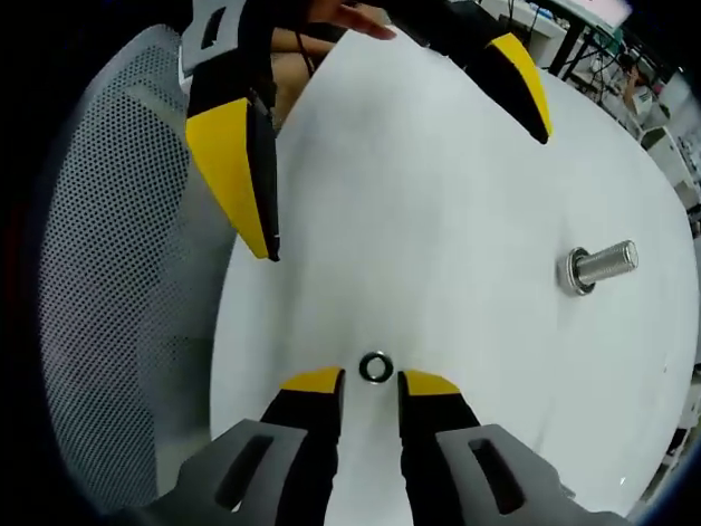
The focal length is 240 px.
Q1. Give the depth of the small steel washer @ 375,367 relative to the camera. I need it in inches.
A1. about 4.9 inches

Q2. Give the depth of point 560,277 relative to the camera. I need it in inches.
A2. about 4.8 inches

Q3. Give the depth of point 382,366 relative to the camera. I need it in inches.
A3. about 4.9 inches

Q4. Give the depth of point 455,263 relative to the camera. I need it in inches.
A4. about 5.3 inches

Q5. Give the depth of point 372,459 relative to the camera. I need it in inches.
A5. about 4.3 inches

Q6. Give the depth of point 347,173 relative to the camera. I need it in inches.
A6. about 6.1 inches

